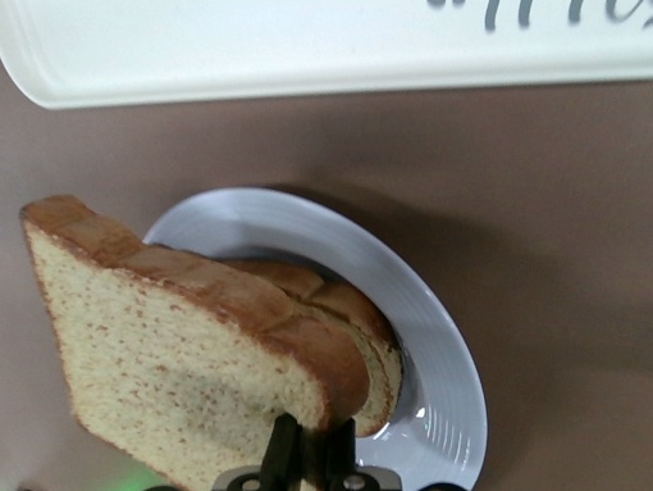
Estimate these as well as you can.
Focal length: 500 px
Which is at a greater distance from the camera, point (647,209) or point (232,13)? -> point (232,13)
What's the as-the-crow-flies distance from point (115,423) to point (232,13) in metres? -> 0.189
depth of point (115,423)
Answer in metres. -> 0.203
